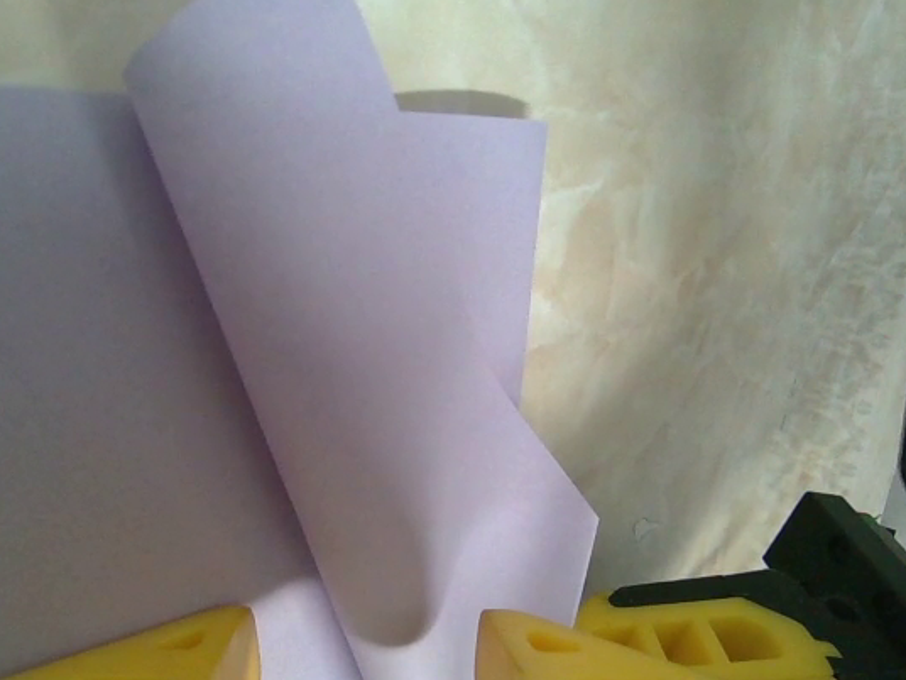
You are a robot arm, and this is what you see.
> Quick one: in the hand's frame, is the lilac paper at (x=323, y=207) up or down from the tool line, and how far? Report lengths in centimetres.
Up 5.7 cm
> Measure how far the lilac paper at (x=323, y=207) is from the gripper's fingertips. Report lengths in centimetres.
About 5.9 cm
